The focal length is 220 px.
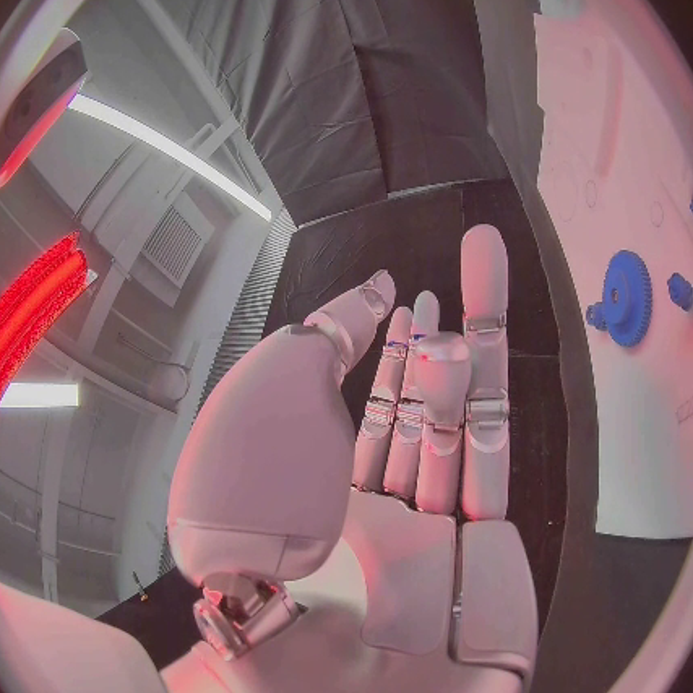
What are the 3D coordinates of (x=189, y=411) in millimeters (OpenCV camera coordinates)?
(-1051, 334, 1218)

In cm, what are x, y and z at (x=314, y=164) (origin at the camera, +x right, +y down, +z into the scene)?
(-17.2, -80.2, 105.9)

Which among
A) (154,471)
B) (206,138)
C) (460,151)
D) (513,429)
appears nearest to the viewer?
(513,429)

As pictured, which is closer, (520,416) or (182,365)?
(520,416)

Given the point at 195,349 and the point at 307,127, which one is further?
the point at 195,349

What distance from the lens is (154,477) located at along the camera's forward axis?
1.059 m

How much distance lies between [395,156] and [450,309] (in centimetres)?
72.1

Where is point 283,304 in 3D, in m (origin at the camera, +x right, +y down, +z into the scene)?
(-0.336, -0.183, 1.139)

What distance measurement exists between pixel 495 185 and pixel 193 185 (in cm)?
220.5

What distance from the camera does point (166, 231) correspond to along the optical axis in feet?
4.234

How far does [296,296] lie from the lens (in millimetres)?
1120

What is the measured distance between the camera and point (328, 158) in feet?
3.356

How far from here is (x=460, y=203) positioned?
91.3 cm

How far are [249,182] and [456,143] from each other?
213.9cm

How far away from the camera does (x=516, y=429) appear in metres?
0.556

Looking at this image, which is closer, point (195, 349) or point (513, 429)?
point (513, 429)

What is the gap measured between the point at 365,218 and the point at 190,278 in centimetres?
144.6

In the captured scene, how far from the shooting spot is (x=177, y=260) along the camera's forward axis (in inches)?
55.62

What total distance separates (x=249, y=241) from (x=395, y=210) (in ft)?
4.477

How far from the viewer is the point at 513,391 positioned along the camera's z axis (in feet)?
1.953

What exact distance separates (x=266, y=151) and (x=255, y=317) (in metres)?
0.770

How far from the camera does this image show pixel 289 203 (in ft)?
4.127

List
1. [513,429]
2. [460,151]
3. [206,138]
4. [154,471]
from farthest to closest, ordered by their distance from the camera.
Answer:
[206,138] > [154,471] > [460,151] > [513,429]
